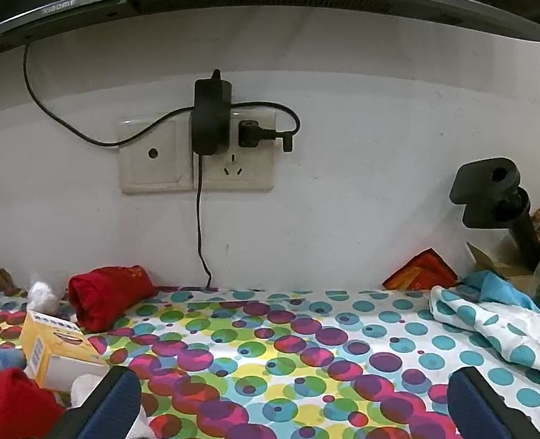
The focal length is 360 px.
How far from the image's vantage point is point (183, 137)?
0.37 meters

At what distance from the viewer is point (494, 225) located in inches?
13.13

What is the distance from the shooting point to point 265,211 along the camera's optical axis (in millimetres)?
392

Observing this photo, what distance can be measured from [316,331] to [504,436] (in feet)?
0.89

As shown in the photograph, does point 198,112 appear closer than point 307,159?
Yes

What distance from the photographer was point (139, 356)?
27.7 cm

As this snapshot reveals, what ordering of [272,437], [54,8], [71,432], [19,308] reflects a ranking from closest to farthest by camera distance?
1. [71,432]
2. [272,437]
3. [54,8]
4. [19,308]

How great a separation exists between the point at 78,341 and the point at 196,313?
13.7cm

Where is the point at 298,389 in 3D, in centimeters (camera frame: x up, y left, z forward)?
(-12.4, -2.0, 24.6)

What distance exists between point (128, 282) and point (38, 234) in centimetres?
16.5

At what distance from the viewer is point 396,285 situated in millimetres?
405

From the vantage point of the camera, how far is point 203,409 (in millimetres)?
224

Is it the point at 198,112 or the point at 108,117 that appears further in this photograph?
the point at 108,117

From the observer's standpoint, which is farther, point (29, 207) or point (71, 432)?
point (29, 207)

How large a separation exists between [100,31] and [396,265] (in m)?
0.44

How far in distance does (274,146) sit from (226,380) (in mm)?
232

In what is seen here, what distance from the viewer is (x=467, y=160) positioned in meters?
0.38

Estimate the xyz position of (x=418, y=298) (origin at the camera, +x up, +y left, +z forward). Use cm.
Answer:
(-8.8, -16.8, 38.2)

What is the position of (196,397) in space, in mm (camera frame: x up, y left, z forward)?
(-126, 55, 236)

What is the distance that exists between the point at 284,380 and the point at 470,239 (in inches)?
11.49

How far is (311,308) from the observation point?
0.37 m

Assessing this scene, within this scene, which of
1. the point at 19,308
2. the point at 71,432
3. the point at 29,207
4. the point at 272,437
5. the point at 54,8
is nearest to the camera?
the point at 71,432

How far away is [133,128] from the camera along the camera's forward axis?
1.207 ft
